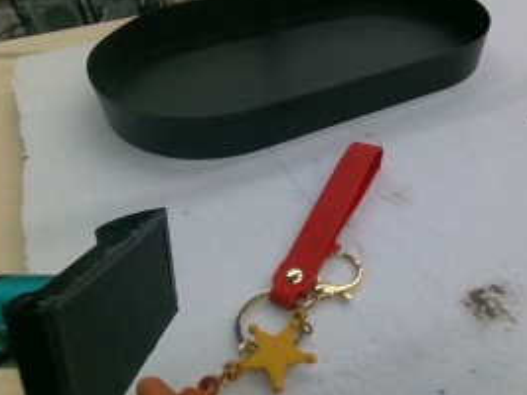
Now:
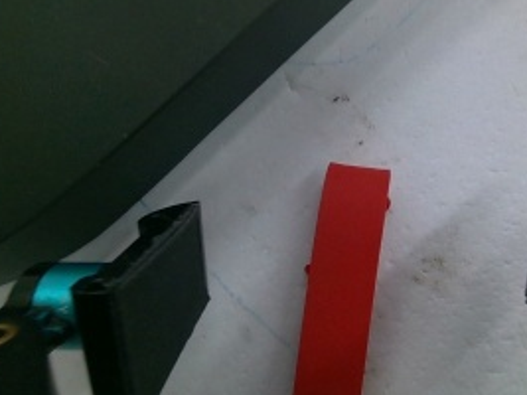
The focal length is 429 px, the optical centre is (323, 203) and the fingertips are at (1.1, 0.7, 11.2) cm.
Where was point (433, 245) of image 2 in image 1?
[398, 188]
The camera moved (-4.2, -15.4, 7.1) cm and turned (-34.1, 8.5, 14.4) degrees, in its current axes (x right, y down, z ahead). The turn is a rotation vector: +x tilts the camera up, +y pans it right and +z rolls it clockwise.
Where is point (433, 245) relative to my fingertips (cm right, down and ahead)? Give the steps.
Match in image 1: (398, 188)
Lens distortion: small
With the camera's turn undone = (398, 188) rotated by (34.1, -8.5, -14.4) degrees = (297, -120)
Disparity in y = -120 - 245 = -365 px
Pixels from centre = -120 - 203 = -323 px
Depth = (focal length · move down - pixels from centre · move ahead) / disparity = (429 · (-15.4) - (-323) · 7.1) / (-365) = (-6606.6 - (-2293.3)) / (-365) = -4313.3 / (-365) = 11.8 cm
Right of the camera = (x - centre x) · depth / focal length = (433 - 323) · 11.8 / 429 = 3.0 cm
Down from the camera = (y - centre y) · depth / focal length = (245 - 203) · 11.8 / 429 = 1.2 cm
From the fingertips = (right, down, depth) - fingertips = (3.0, 1.2, 11.8) - (1.1, 0.7, 11.2) = (1.9, 0.5, 0.6) cm
Between the fingers? yes
